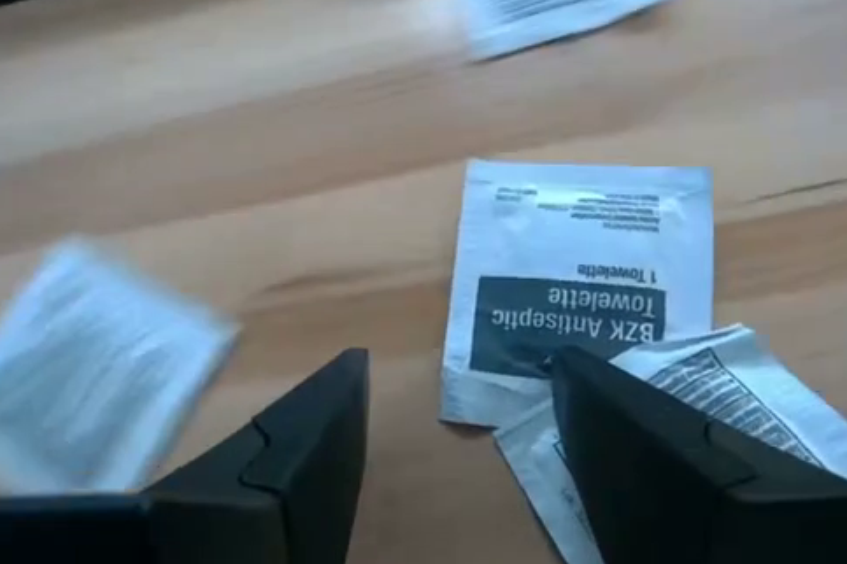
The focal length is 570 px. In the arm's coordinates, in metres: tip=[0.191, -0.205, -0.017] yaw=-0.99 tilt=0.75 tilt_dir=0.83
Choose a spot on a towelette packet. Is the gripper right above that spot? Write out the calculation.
Towelette packet: at (572, 289)
Where the gripper would land: (468, 370)
Error right in the image ~ 0.021 m
Error up in the image ~ 0.015 m
Image right, in the arm's axes = (cos(yaw), sin(yaw)) = (cos(-0.99), sin(-0.99)) = (0.549, -0.836)
Image up, in the arm's axes = (-sin(yaw), cos(yaw)) = (0.836, 0.549)
Move = error right * image right + error up * image up = 0.021 * (0.549, -0.836) + 0.015 * (0.836, 0.549) = (0.024, -0.009) m
New position = tip + move = (0.191, -0.205) + (0.024, -0.009) = (0.215, -0.214) m
Length of the move = sqrt(0.024**2 + (-0.009)**2) = 0.026 m
Lined up (within 0.02 m)? 0.026 >= 0.02, so no
